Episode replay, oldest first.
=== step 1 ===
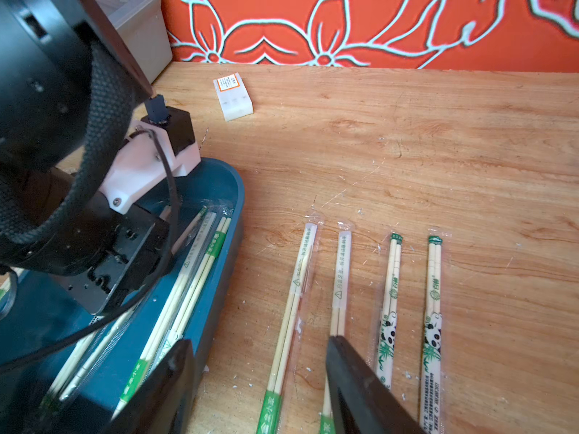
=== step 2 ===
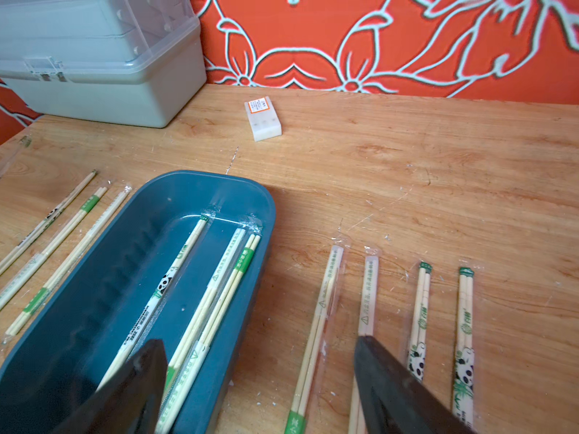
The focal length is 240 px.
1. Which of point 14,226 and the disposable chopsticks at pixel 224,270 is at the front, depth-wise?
The disposable chopsticks at pixel 224,270
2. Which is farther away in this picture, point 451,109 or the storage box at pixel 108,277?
Point 451,109
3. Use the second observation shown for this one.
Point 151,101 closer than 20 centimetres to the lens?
No
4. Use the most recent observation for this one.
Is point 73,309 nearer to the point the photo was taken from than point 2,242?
Yes
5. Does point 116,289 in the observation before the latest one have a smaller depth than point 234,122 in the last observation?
Yes
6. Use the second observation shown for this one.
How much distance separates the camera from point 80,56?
35.5 centimetres
